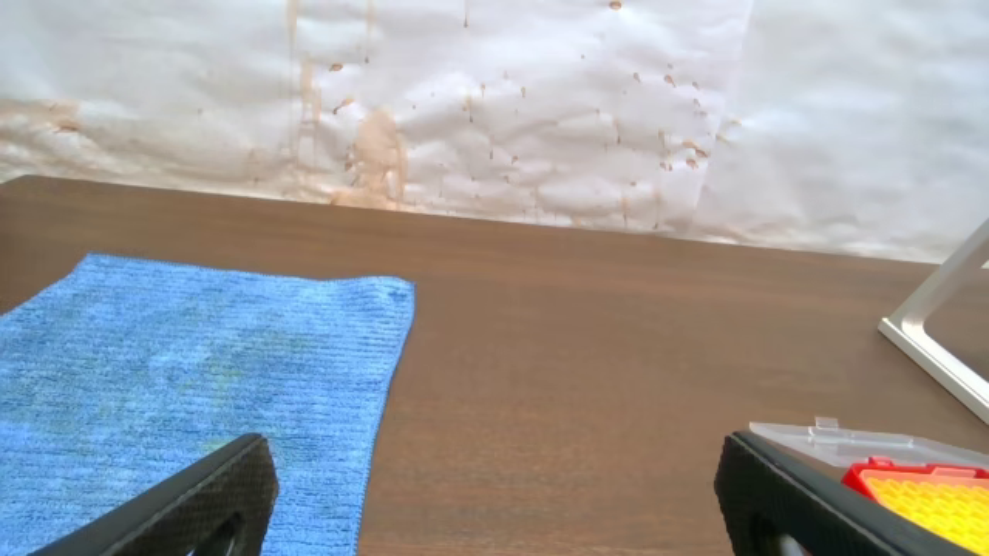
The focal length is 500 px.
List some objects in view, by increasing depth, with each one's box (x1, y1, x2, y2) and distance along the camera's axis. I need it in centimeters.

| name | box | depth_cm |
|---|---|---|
| blue cloth | [0, 255, 414, 554] | 33.1 |
| white metal stand | [879, 221, 989, 423] | 46.5 |

